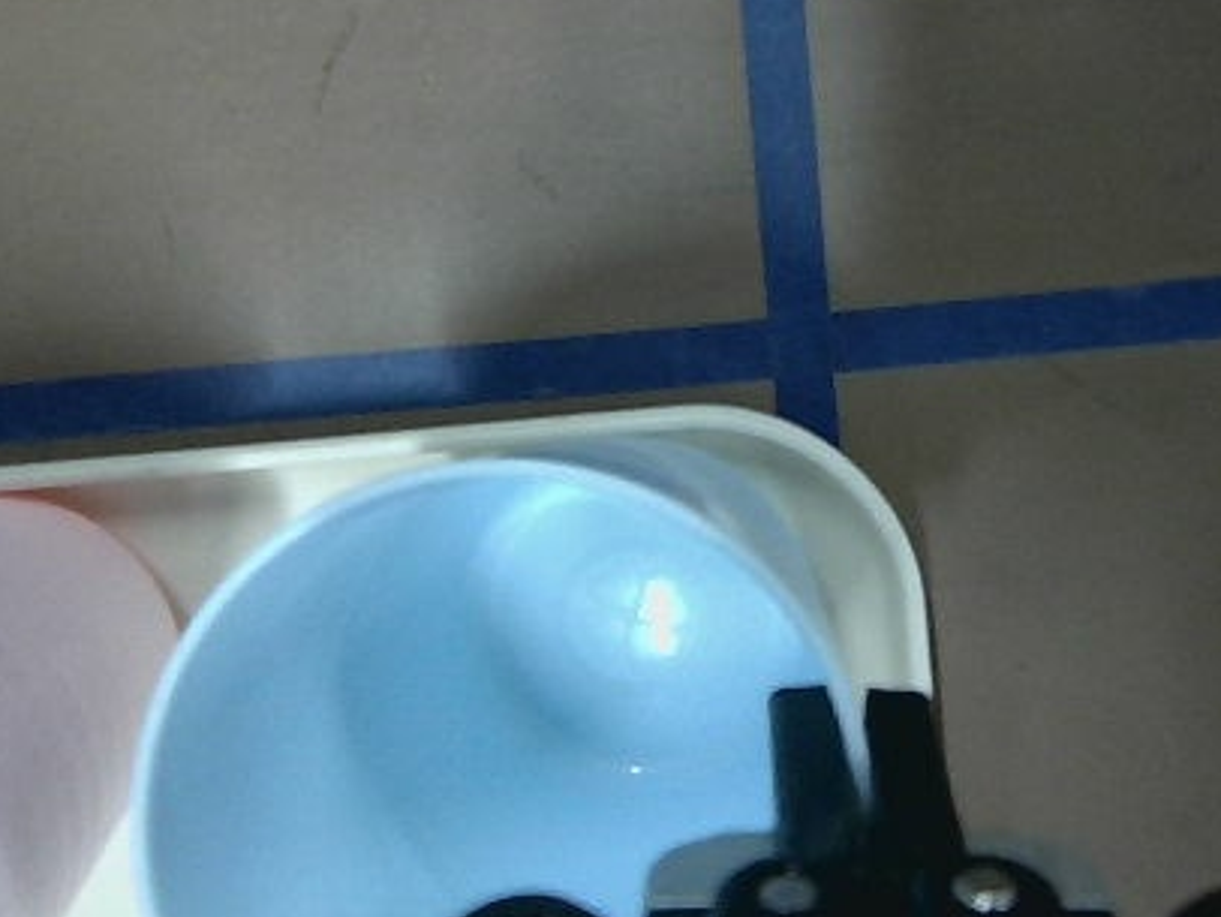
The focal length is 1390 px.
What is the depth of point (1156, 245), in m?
0.22
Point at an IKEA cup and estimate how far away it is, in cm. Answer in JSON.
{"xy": [491, 680], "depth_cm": 21.4}
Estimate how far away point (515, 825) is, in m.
0.20
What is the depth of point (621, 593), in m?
0.22
